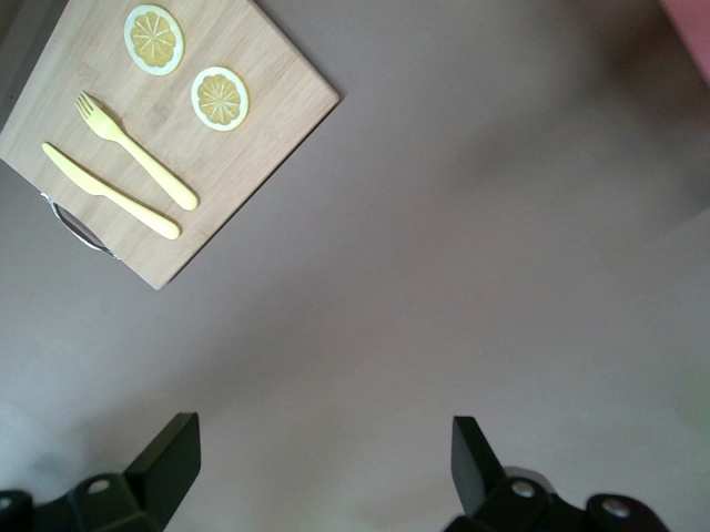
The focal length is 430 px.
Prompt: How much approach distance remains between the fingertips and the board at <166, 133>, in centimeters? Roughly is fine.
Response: 31

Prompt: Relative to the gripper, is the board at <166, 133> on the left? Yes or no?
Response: Yes.

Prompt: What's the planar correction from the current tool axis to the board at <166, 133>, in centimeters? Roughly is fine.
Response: left by 19, up by 17

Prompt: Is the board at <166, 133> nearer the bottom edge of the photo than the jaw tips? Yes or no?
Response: No.

